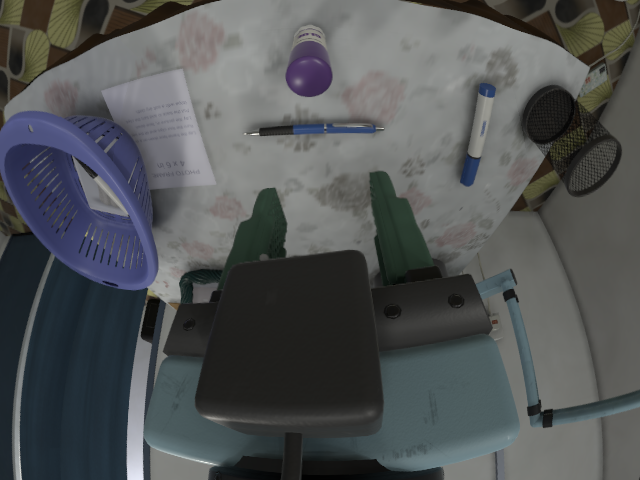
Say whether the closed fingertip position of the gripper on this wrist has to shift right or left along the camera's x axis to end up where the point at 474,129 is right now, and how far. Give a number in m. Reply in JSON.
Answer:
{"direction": "right", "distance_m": 0.160}

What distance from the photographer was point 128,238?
14.33 inches

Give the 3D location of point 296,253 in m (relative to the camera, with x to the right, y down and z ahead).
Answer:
(-0.040, 0.023, 0.456)

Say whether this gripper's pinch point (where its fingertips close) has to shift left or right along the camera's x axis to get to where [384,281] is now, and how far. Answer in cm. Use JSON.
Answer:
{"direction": "right", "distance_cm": 2.5}

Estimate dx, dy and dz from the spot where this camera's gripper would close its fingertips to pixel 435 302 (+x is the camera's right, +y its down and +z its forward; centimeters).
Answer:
(2.7, 4.0, -9.0)

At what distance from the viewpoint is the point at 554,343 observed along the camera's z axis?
0.676m

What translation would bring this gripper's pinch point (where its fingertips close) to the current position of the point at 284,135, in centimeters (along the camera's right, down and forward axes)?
(-4.0, -8.4, 10.7)

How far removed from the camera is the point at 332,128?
0.246m

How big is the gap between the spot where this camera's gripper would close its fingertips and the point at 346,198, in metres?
0.196

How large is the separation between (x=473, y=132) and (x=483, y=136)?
1.2 cm

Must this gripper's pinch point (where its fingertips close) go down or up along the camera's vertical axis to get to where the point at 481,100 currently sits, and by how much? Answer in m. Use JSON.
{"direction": "up", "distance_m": 0.112}

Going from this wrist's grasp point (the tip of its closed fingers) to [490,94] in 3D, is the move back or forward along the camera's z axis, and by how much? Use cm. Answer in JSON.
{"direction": "forward", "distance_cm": 3.9}

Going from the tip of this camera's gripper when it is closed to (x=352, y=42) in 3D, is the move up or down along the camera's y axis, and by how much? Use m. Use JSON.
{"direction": "up", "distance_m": 0.140}

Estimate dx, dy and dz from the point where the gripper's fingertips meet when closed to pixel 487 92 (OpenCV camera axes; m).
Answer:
(0.155, -0.116, 0.039)

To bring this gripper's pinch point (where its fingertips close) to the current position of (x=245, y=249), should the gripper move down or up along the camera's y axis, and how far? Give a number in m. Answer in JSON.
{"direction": "down", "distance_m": 0.028}

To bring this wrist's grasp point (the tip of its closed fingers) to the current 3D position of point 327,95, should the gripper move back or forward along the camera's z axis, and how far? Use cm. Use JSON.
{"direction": "forward", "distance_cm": 7.0}

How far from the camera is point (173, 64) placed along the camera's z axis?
18.3cm

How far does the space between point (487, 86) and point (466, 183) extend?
5.07 inches

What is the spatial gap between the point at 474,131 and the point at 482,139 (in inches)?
0.50

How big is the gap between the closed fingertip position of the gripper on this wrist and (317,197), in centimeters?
19.0
